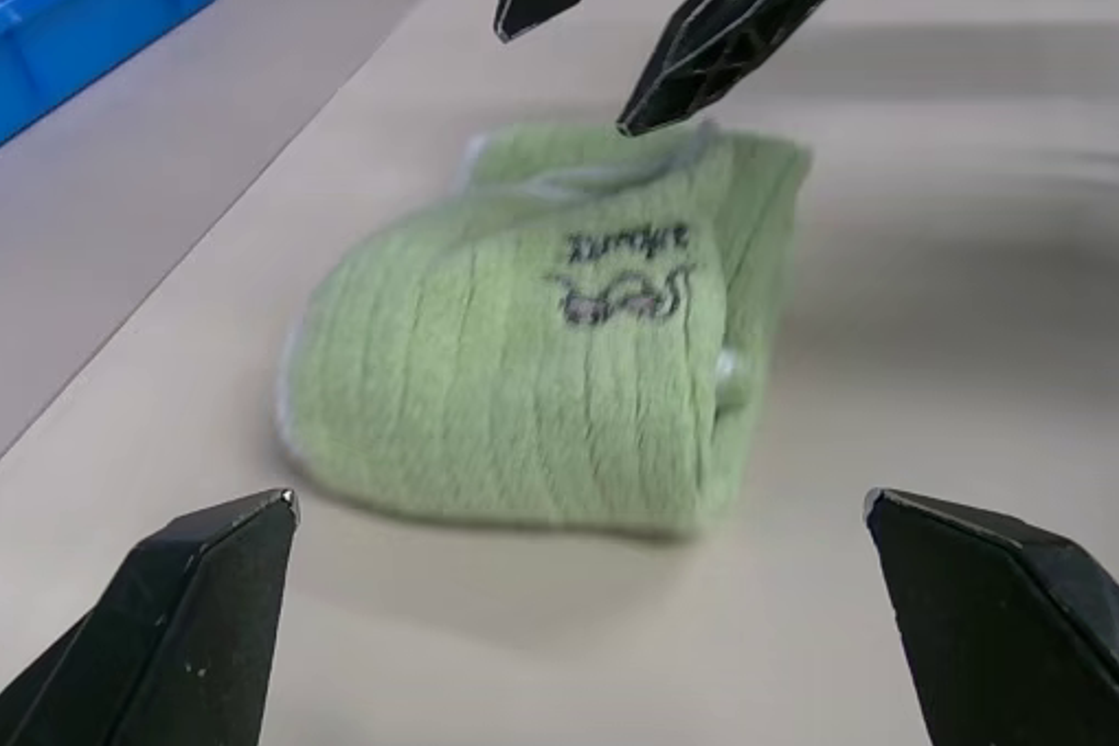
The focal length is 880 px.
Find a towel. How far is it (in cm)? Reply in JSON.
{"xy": [536, 354], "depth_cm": 22.4}
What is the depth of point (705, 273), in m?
0.229
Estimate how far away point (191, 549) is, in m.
0.076
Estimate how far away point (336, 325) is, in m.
0.239
